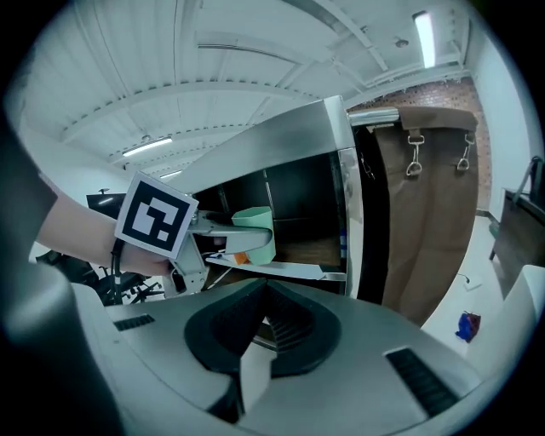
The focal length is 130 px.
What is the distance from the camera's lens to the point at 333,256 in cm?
29.3

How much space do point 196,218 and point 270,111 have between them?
382.0 cm

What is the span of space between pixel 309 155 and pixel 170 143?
4.403m

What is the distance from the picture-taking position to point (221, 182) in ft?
0.838

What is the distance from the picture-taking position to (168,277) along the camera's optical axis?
0.140 metres

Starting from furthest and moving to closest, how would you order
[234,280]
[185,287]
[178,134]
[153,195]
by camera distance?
[178,134]
[234,280]
[185,287]
[153,195]

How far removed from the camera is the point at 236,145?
0.212m

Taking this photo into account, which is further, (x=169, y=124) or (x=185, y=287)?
(x=169, y=124)

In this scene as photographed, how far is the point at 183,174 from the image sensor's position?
1.001 feet

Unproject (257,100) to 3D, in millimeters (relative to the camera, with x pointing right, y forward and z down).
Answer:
(-287, 2191, -2528)

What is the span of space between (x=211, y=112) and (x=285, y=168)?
9.656ft

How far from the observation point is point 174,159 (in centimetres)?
364.7

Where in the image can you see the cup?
(263, 219)

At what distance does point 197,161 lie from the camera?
266 mm

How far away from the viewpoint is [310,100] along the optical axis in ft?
7.678

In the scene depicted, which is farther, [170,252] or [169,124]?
[169,124]

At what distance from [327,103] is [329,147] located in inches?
2.53

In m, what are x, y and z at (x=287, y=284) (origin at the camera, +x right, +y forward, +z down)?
(0.013, 0.096, 0.054)
